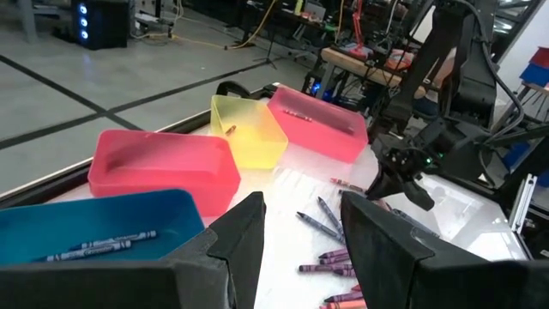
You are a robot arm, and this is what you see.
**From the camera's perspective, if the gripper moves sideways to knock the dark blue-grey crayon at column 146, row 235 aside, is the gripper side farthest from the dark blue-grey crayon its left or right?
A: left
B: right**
B: right

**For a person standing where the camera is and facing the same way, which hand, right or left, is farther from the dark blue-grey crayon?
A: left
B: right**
B: right

